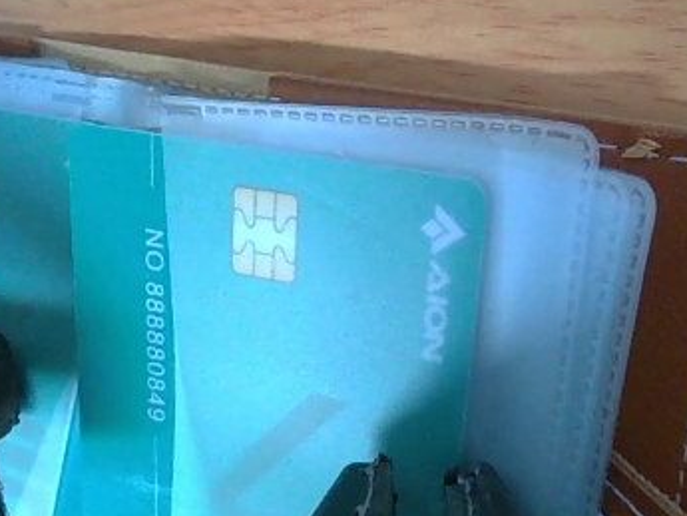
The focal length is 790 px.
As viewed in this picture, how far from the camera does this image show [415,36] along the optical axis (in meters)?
0.091

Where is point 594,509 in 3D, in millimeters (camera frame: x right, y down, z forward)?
(28, 28, 85)

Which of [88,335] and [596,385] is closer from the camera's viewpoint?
[596,385]

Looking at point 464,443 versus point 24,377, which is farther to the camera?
point 24,377

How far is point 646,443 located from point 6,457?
0.323ft

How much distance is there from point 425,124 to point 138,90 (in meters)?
0.039

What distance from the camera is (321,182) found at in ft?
0.292

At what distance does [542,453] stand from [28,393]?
8.0cm

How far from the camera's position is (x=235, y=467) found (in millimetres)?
104

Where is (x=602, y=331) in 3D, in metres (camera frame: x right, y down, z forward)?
(0.027, 0.008, 0.080)

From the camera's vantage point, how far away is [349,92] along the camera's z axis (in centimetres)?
9.3

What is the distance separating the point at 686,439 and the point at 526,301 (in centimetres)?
2.4

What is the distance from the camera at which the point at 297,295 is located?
0.094 metres

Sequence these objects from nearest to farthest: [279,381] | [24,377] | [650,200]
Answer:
[650,200] → [279,381] → [24,377]

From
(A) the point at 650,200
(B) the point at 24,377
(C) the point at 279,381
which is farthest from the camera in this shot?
(B) the point at 24,377

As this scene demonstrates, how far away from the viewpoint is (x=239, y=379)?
0.330 ft

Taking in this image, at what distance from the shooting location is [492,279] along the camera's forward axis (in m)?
0.084

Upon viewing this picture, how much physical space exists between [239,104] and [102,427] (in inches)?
2.00

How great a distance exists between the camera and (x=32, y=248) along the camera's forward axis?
11.6 centimetres

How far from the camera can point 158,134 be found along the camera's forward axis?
97 millimetres

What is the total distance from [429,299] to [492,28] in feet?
0.103

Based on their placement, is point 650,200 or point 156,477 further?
point 156,477

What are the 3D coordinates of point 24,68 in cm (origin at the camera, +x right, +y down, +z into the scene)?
(-4.4, -2.6, 11.0)
